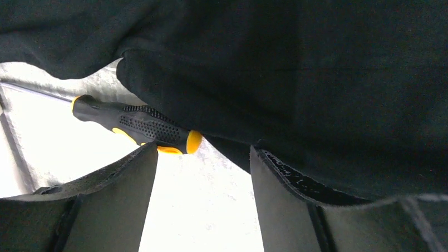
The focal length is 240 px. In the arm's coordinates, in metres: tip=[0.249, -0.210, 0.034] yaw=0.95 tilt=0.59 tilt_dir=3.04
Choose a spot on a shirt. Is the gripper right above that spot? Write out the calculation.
Shirt: pixel (311, 68)
Where the gripper would land: (207, 143)
Gap right in the picture ≈ 0.056 m
Gap up in the picture ≈ 0.050 m
Picture right, in the arm's axes = (cos(yaw), sin(yaw)) = (cos(0.95), sin(0.95)) = (0.582, 0.813)
Picture up, in the arm's axes = (-sin(yaw), cos(yaw)) = (-0.813, 0.582)
Move = gap right * picture right + gap up * picture up = 0.056 * (0.582, 0.813) + 0.050 * (-0.813, 0.582) = (-0.008, 0.075) m
Goal = tip + move = (0.249, -0.210) + (-0.008, 0.075) = (0.241, -0.135) m
Length of the move = sqrt((-0.008)^2 + 0.075^2) = 0.075 m
Lined up (within 0.02 m)? 0.075 >= 0.02, so no
